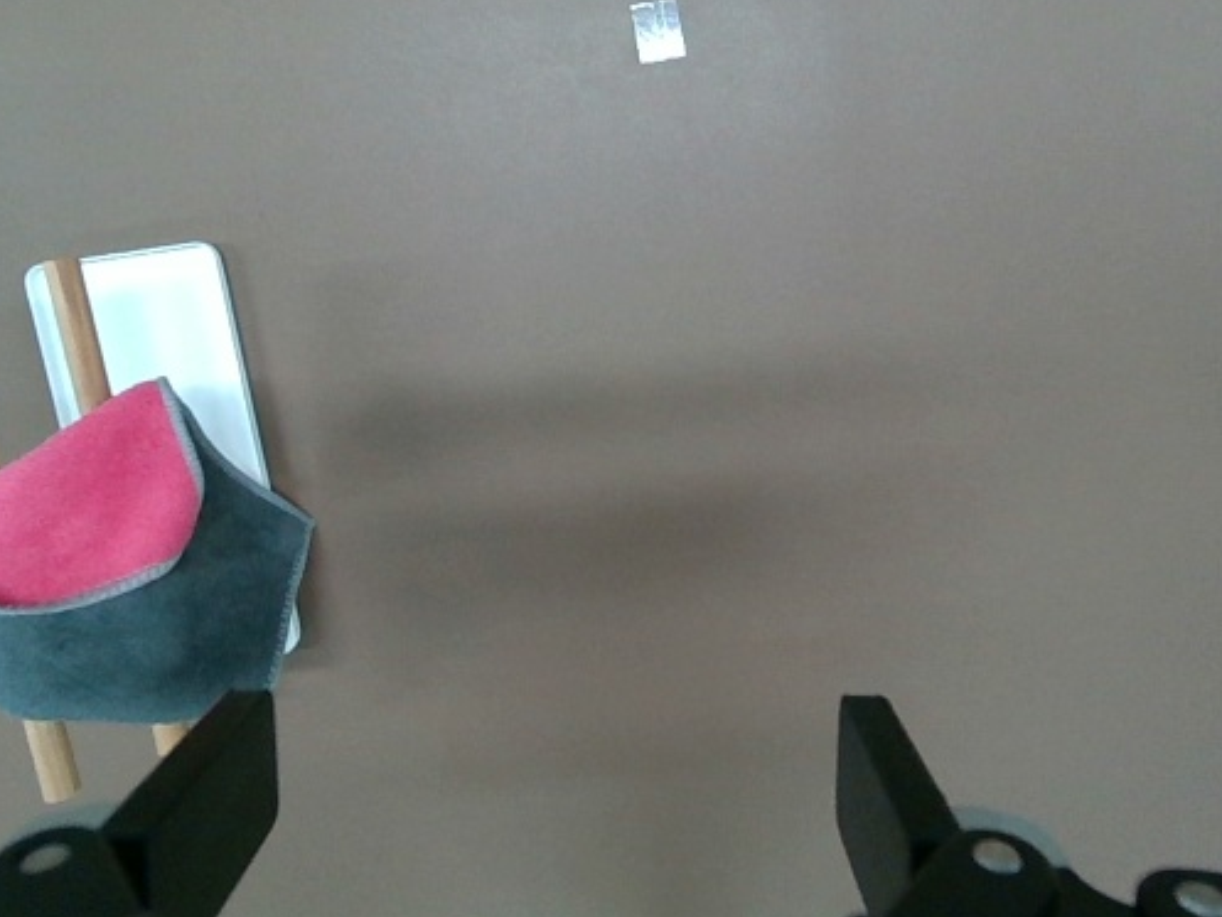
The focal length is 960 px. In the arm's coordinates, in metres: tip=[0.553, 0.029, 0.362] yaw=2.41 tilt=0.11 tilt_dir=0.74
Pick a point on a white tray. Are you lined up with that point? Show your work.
White tray: pixel (158, 298)
Spot straight below the gripper: (610, 335)
Offset right in the picture ≈ -0.247 m
Offset up in the picture ≈ 0.025 m
Picture right, in the arm's axes = (cos(yaw), sin(yaw)) = (cos(2.41), sin(2.41)) = (-0.744, 0.668)
Picture up, in the arm's axes = (-sin(yaw), cos(yaw)) = (-0.668, -0.744)
Move = offset right × picture right + offset up × picture up = -0.247 × (-0.744, 0.668) + 0.025 × (-0.668, -0.744) = (0.167, -0.184) m
New position = tip + move = (0.553, 0.029) + (0.167, -0.184) = (0.720, -0.155) m
Distance to move = √(0.167² + (-0.184)²) = 0.248 m
Lined up (within 0.02 m)? 0.248 ≥ 0.02, so no
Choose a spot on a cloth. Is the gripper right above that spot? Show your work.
Cloth: pixel (114, 576)
Spot straight below the gripper: (610, 335)
Offset right in the picture ≈ -0.221 m
Offset up in the picture ≈ -0.084 m
Picture right, in the arm's axes = (cos(yaw), sin(yaw)) = (cos(2.41), sin(2.41)) = (-0.744, 0.668)
Picture up, in the arm's axes = (-sin(yaw), cos(yaw)) = (-0.668, -0.744)
Move = offset right × picture right + offset up × picture up = -0.221 × (-0.744, 0.668) + (-0.084) × (-0.668, -0.744) = (0.221, -0.085) m
New position = tip + move = (0.553, 0.029) + (0.221, -0.085) = (0.774, -0.056) m
Distance to move = √(0.221² + (-0.085)²) = 0.237 m
Lined up (within 0.02 m)? 0.237 ≥ 0.02, so no
